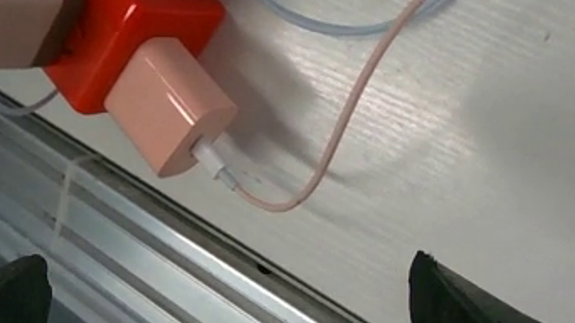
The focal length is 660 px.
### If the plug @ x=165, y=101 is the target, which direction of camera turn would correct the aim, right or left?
left

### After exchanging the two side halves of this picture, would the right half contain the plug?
yes

